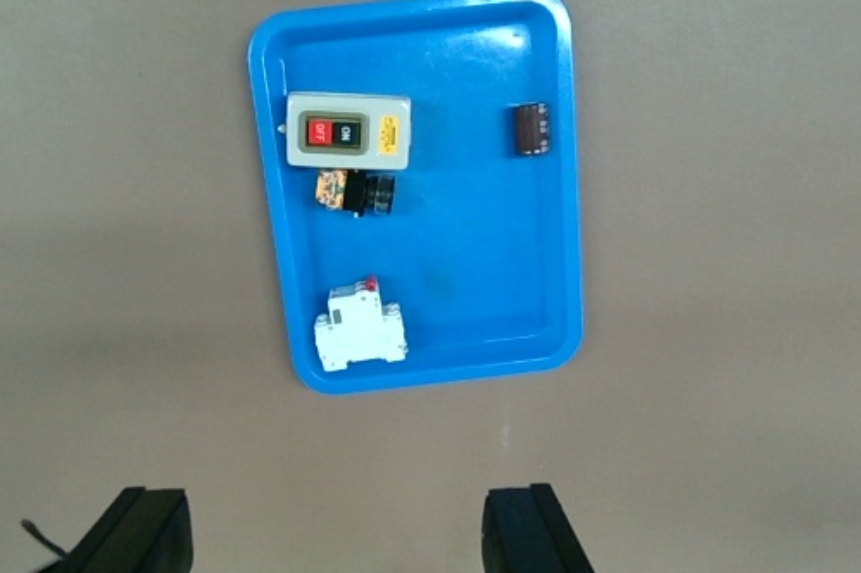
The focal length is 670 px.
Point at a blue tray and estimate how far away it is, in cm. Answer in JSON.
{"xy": [475, 252], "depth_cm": 61.0}
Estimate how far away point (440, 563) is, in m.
0.696
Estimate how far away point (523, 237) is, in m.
0.607
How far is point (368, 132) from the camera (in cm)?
52.9
